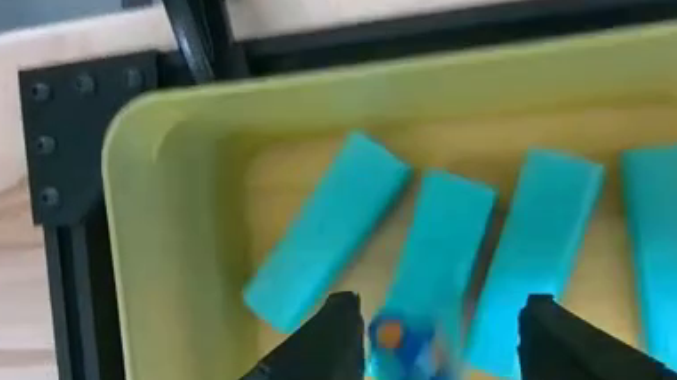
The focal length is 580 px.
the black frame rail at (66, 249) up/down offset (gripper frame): 0.032 m down
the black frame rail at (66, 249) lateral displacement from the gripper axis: 0.137 m left
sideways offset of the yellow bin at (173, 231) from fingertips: 0.080 m left
